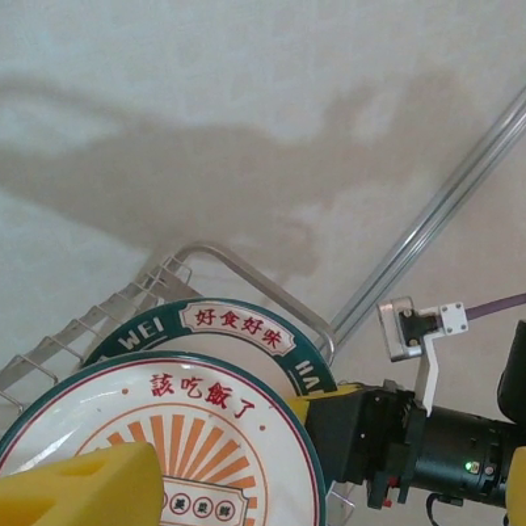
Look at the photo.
Query: If you want to line up with the plate near (243, 518), is it a left or a right move?
A) left B) right
Result: A
Query: What is the projected distance from the fingertips to the plate near (243, 518) along the approach direction?
A) 128 millimeters B) 70 millimeters C) 233 millimeters
Result: A
Query: Self-check: in my camera frame, up or down to aim at the plate near (243, 518)?
A) down B) up
Result: A
